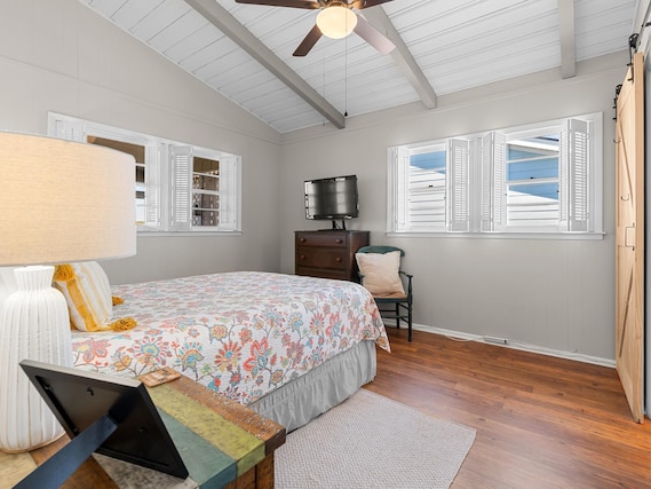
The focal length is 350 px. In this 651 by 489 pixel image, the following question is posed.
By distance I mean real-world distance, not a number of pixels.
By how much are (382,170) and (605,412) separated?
3.18 meters

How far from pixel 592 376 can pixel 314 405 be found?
2.34 m

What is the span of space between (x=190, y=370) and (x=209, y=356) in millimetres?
101

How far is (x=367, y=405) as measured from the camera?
2323 millimetres

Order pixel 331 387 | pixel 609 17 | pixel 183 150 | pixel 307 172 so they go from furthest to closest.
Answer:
pixel 307 172
pixel 183 150
pixel 609 17
pixel 331 387

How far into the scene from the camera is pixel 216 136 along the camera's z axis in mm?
4570

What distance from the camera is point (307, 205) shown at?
483 cm

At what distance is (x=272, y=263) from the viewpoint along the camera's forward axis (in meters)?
5.39

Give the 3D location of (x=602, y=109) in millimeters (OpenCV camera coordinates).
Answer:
(2450, -1194, 3031)

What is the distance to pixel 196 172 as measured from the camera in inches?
177

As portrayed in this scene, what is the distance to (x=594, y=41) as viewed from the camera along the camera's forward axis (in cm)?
292

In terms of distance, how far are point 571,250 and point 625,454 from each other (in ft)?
6.18

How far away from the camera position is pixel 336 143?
15.8 feet

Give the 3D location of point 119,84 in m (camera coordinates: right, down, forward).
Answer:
(-2.13, -1.66, 3.65)

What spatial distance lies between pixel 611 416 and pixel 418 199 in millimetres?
2676

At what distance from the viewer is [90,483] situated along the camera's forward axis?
66cm

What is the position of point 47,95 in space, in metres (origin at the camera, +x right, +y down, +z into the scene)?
(-2.51, -1.35, 3.19)

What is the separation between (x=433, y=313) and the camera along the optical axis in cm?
405

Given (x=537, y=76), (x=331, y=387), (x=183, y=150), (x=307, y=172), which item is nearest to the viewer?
(x=331, y=387)

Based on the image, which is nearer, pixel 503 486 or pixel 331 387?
pixel 503 486

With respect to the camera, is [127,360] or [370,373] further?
[370,373]

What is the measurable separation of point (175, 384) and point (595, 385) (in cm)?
303

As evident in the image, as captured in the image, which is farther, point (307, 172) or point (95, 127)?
point (307, 172)
